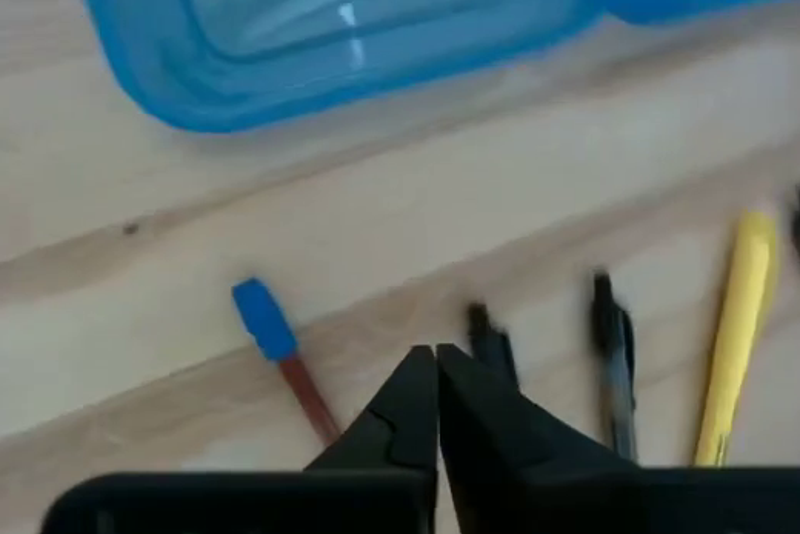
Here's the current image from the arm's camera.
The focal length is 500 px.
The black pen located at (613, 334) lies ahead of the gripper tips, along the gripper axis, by 66mm.
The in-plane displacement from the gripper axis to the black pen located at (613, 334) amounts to 73mm right and 27mm down.
